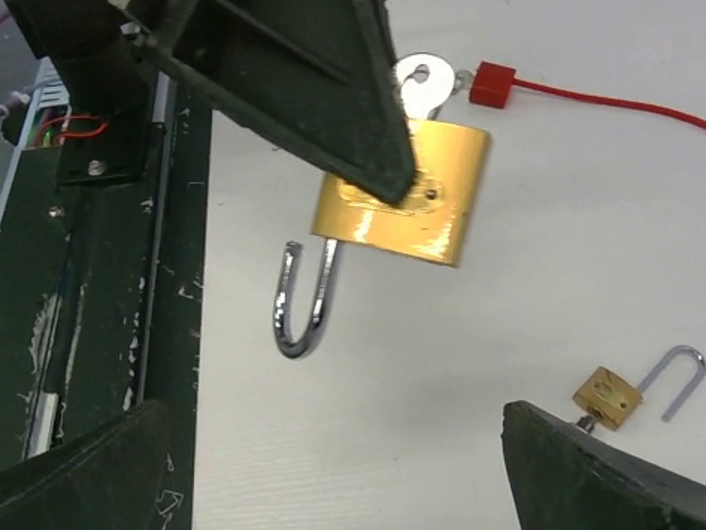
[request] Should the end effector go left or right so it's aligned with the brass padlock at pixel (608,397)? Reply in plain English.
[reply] To center on the brass padlock at pixel (608,397), the arm must translate right.
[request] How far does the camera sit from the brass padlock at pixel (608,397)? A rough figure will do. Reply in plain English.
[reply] Relative to the camera, the brass padlock at pixel (608,397) sits at a depth of 337 mm.
